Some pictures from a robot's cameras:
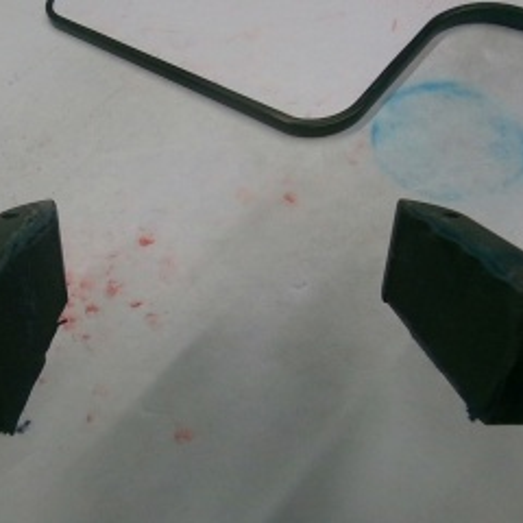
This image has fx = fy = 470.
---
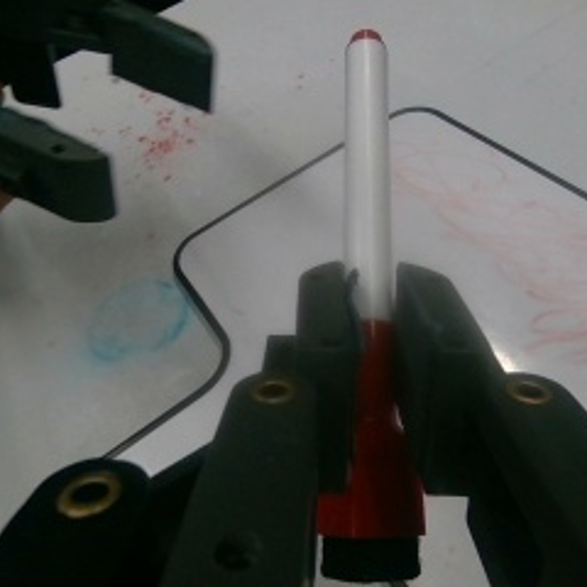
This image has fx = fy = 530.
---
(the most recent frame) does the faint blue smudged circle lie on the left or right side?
left

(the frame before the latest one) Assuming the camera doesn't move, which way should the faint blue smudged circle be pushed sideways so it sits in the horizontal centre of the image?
left

